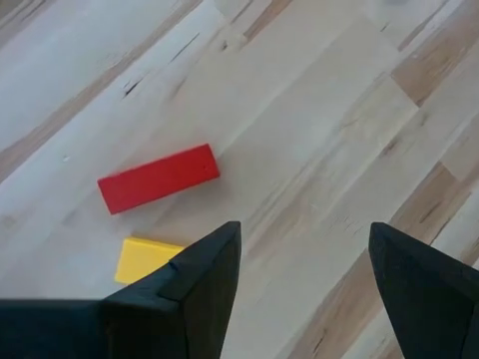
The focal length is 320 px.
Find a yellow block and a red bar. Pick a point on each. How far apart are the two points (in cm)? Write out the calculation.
Yellow block: at (145, 260), depth: about 21.4 cm
Red bar: at (158, 179), depth: about 21.6 cm
Gap across the image: about 5.5 cm
Depth gap = 21.6 - 21.4 = 0.2 cm
Distance = sqrt(gap across the image^2 + depth gap^2) = sqrt(5.5^2 + 0.2^2) = 5.5 cm
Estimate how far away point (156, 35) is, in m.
0.23
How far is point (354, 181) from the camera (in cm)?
26.1
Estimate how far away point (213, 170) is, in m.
0.22
